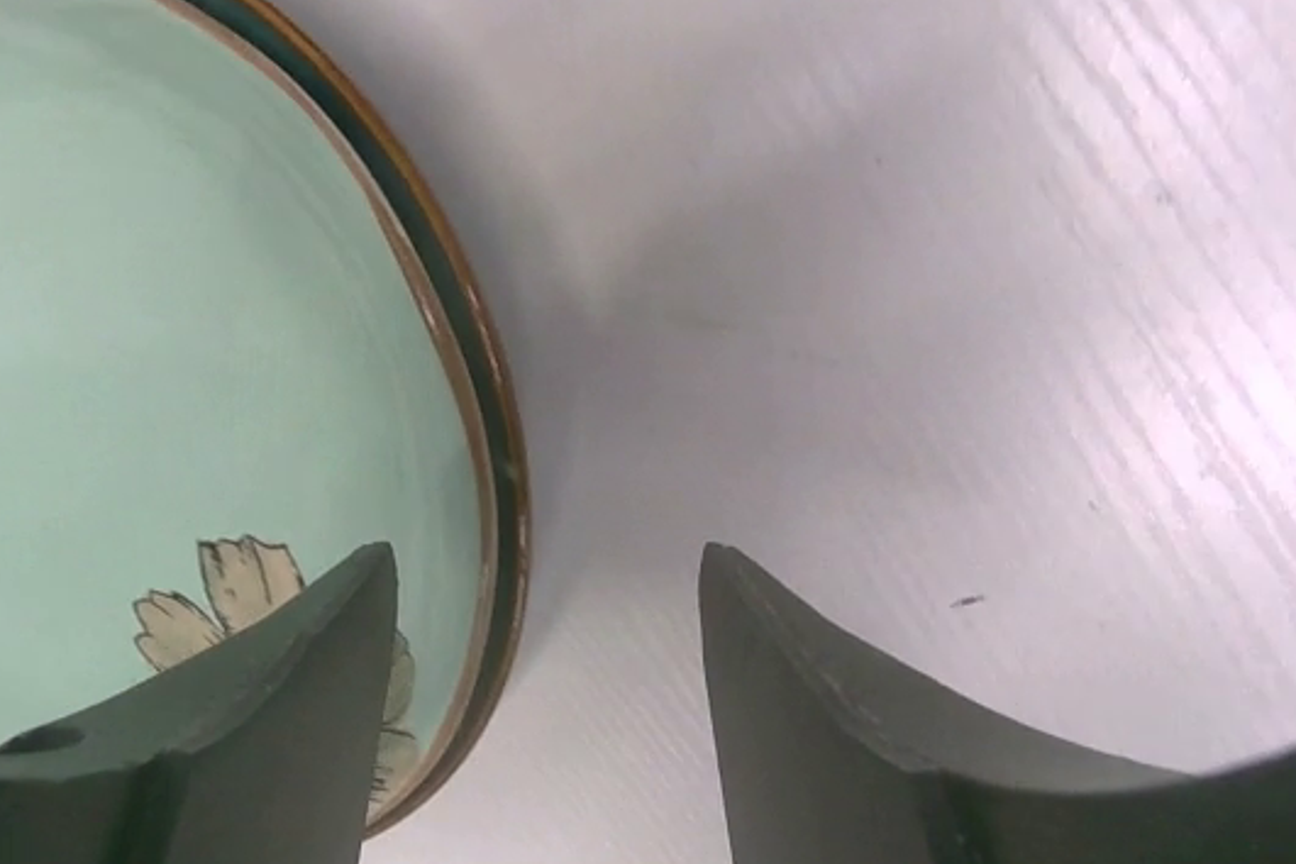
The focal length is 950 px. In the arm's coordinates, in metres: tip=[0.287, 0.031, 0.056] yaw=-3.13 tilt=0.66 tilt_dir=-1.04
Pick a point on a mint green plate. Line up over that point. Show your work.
Mint green plate: pixel (86, 333)
Going straight down, the gripper lands at: (626, 482)
Gap right in the image ≈ -0.118 m
Gap up in the image ≈ 0.025 m
Image right, in the arm's axes = (cos(yaw), sin(yaw)) = (cos(-3.13), sin(-3.13)) = (-1.000, -0.012)
Image up, in the arm's axes = (-sin(yaw), cos(yaw)) = (0.012, -1.000)
Move = gap right × image right + gap up × image up = -0.118 × (-1.000, -0.012) + 0.025 × (0.012, -1.000) = (0.118, -0.024) m
New position = tip + move = (0.287, 0.031) + (0.118, -0.024) = (0.405, 0.007) m
Length of the move = √(0.118² + (-0.024)²) = 0.120 m
Lined up already (within 0.02 m)? 0.120 ≥ 0.02, so no
